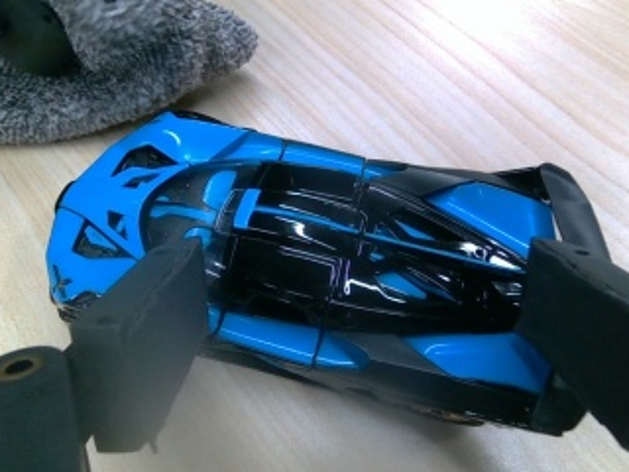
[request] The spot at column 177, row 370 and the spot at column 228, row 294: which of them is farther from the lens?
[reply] Checking the spot at column 177, row 370 against the spot at column 228, row 294, the farther from the camera turns out to be the spot at column 228, row 294.
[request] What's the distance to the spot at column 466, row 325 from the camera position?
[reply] From the viewpoint of this photo, the spot at column 466, row 325 is 9.0 centimeters away.
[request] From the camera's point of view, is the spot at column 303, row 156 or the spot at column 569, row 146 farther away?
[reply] Seen from the camera, of the spot at column 569, row 146 and the spot at column 303, row 156 the further one is the spot at column 569, row 146.
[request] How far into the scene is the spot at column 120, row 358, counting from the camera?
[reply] The camera is separated from the spot at column 120, row 358 by 6.1 centimeters.
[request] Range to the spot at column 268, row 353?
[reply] Measured from the camera, the spot at column 268, row 353 is 10.4 centimeters away.
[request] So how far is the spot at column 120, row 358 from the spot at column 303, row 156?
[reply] The spot at column 303, row 156 lies at a distance from the spot at column 120, row 358 of about 7.8 centimeters.
